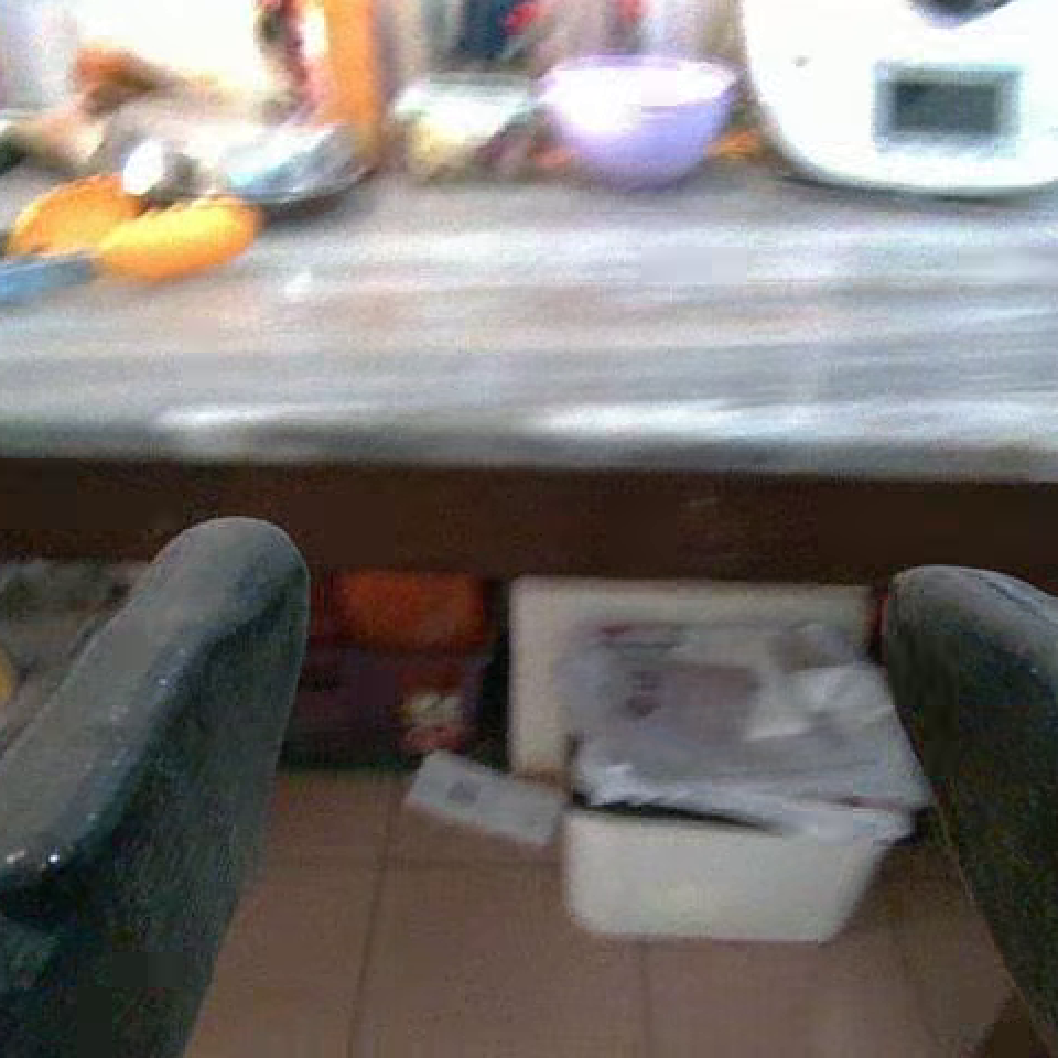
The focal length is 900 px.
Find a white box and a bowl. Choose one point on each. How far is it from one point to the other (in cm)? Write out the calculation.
White box: pixel (640, 876), depth: about 85.4 cm
Bowl: pixel (635, 120), depth: about 62.1 cm
Difference across the image: about 61.7 cm
Depth difference = 85.4 - 62.1 = 23.3 cm
Distance = sqrt(difference across the image^2 + depth difference^2) = sqrt(61.7^2 + 23.3^2) = 66.0 cm
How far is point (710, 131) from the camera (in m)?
0.65
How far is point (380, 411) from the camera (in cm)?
34.1
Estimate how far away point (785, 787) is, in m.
0.78
